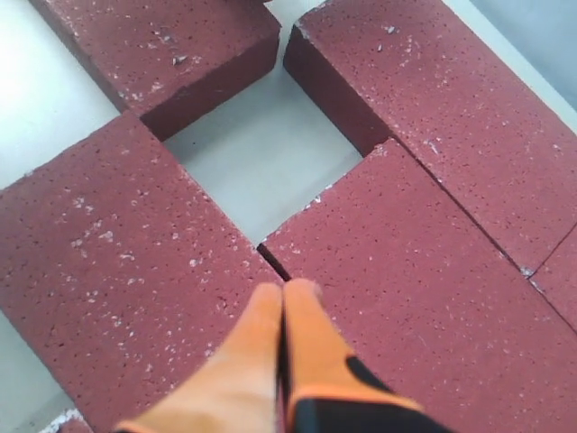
<question>Sideways adjustment for the dark red brick located at <129, 275>?
A. left: 8.2 centimeters
B. right: 8.2 centimeters</question>
<answer>A</answer>
<question>What advance is still needed to bring the fingertips level with the dark red brick located at <129, 275>?
A. 2.5 centimeters
B. 5.2 centimeters
C. 10.6 centimeters</question>
<answer>C</answer>
